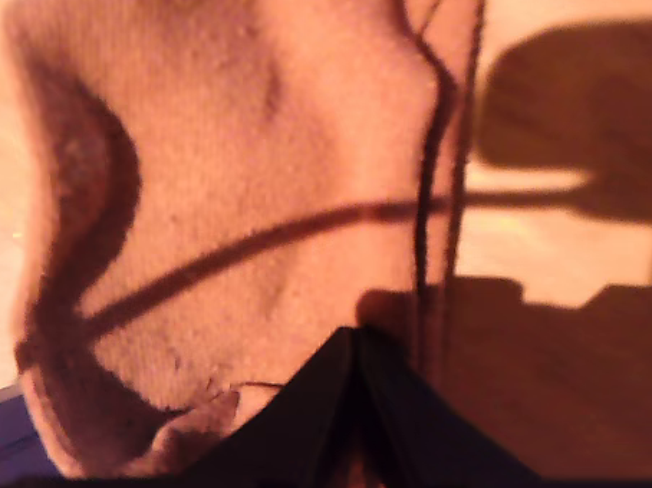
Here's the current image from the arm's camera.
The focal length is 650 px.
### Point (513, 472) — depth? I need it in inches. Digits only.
3.1

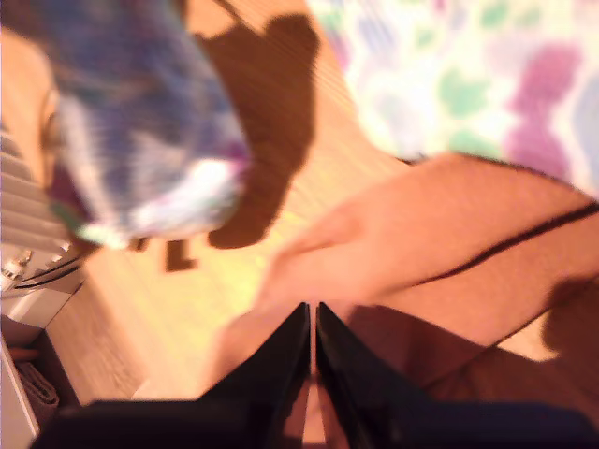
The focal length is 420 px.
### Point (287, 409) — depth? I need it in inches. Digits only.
3.4

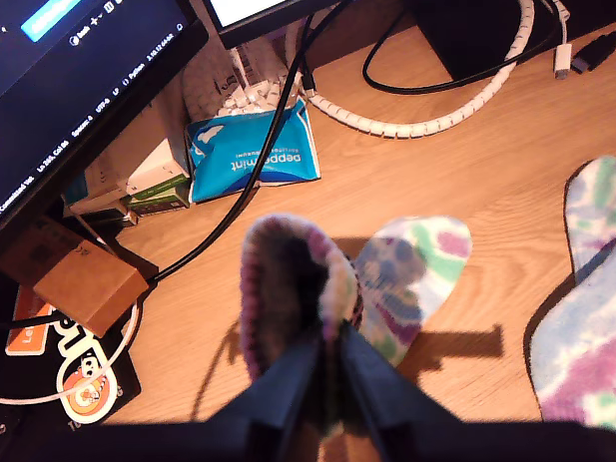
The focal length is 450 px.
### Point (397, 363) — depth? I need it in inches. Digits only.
12.8

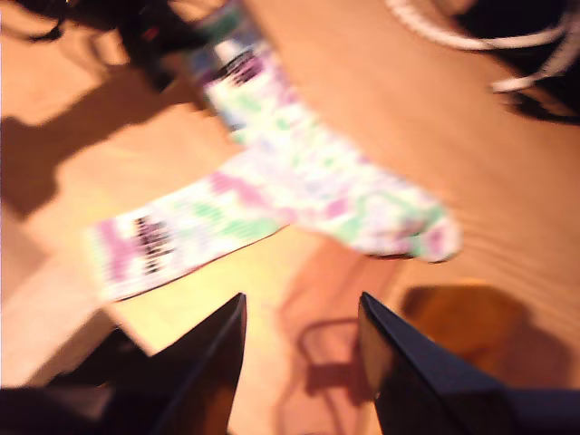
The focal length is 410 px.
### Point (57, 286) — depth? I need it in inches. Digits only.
14.8

